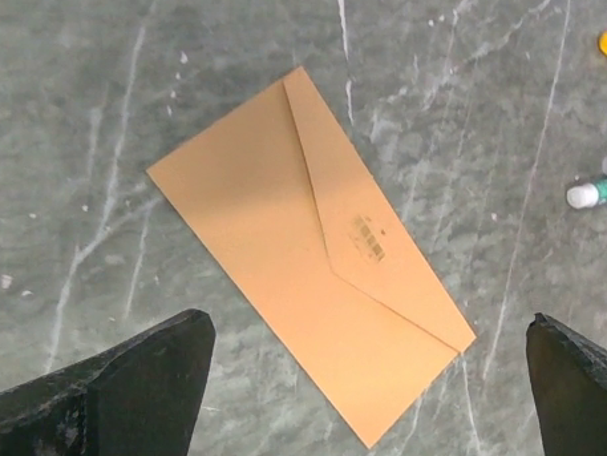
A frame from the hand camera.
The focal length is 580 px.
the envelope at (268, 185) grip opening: 10.9 cm.
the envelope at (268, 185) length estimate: 21.8 cm.
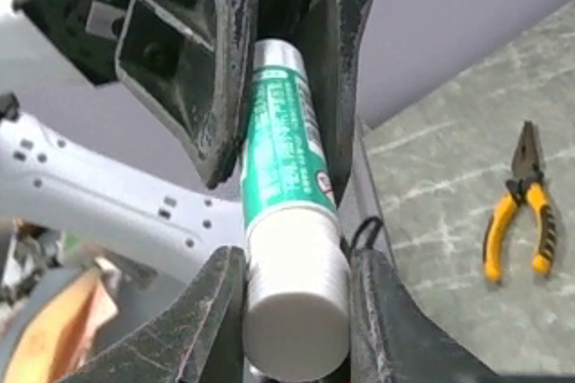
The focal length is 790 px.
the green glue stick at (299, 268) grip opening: 1.8 cm.
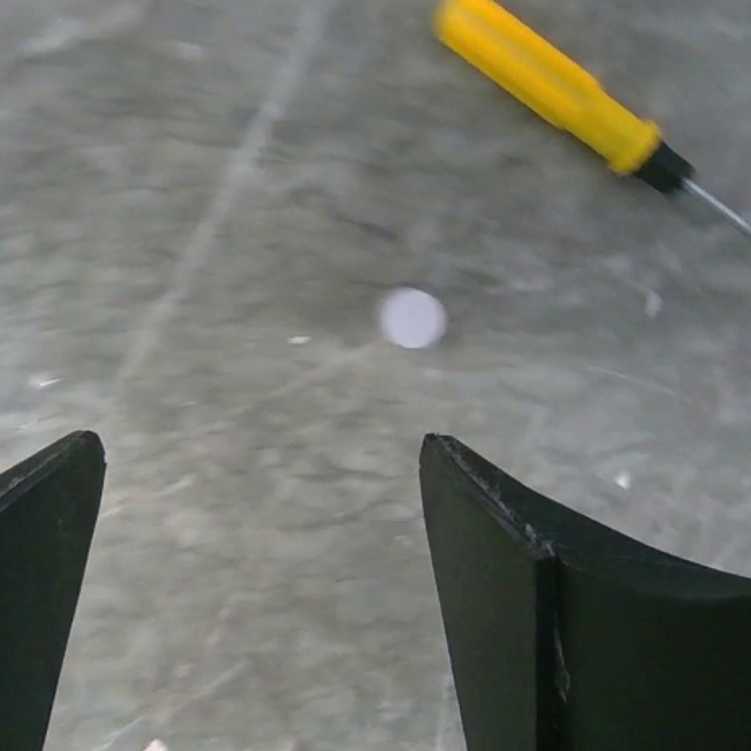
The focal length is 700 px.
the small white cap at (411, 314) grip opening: 2.4 cm.
